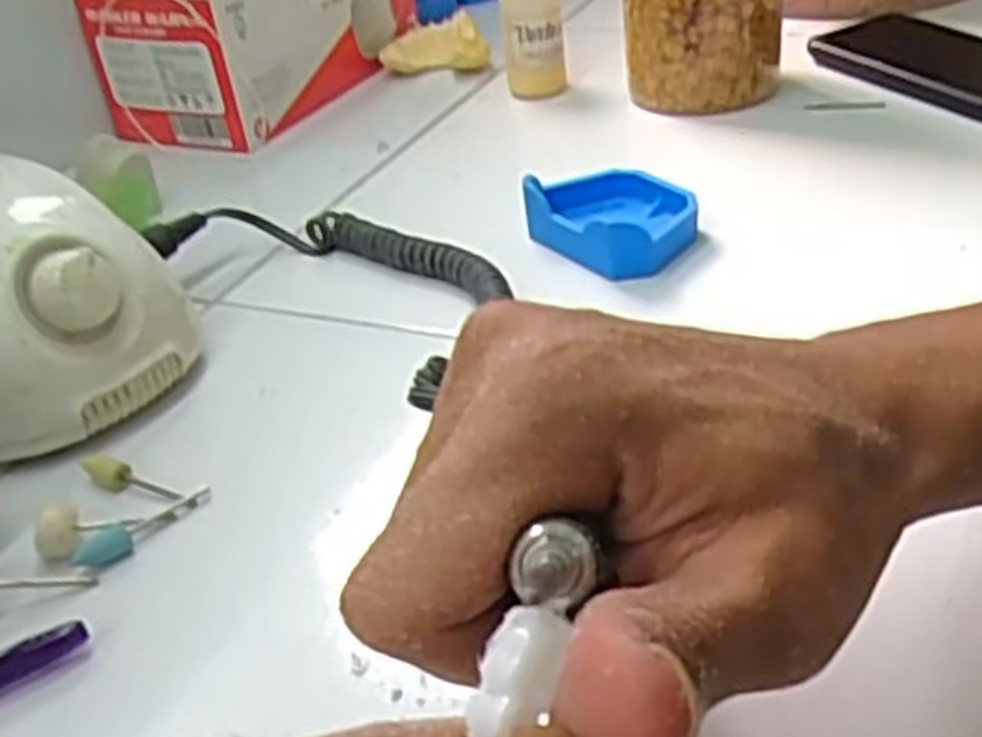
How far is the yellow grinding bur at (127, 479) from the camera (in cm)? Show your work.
Edges: (82, 461), (182, 496)
Actual size ≈ 3.8 cm
Size in pixels = √((182 - 82)² + (496 - 461)²) = 106 px
Focal length ≈ 1100 px
Distance from the camera = focal length × actual size / size in pixels = 1100 × 3.8 / 106 = 39.4 cm
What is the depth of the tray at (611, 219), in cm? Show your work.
Edges: (527, 231), (698, 220)
Actual size ≈ 7.8 cm
Size in pixels = √((698 - 527)² + (231 - 220)²) = 171 px
Distance from the camera = focal length × actual size / size in pixels = 1100 × 7.8 / 171 = 50.2 cm
